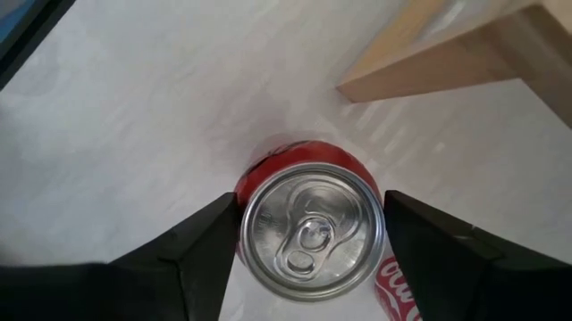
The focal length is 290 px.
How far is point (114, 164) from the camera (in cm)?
21.5
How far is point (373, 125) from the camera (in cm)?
22.6
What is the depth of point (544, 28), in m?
0.060
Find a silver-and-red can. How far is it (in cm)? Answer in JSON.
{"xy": [313, 228], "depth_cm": 10.3}
